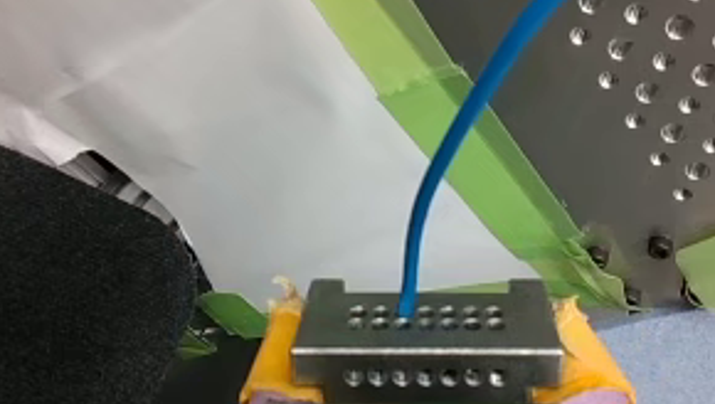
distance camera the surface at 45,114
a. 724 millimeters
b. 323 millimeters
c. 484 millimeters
c

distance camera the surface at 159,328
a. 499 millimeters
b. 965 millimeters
a

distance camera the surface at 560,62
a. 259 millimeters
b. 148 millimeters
a

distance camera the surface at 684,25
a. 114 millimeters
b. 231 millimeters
b

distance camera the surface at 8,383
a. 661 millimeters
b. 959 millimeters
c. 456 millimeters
c

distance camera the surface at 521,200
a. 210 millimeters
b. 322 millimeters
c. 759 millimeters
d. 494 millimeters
b

